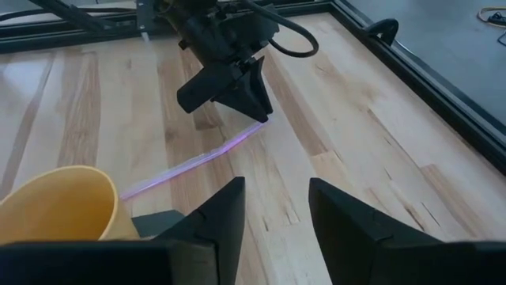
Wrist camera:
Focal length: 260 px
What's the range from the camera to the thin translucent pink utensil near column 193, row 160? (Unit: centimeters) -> 32.1 centimeters
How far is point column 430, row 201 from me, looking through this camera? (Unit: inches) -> 11.1 inches
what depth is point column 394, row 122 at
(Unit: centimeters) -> 36.9 centimeters
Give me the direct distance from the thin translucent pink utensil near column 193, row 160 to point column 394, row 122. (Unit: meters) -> 0.286 meters
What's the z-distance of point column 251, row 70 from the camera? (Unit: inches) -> 13.2 inches
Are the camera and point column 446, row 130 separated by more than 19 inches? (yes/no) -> No
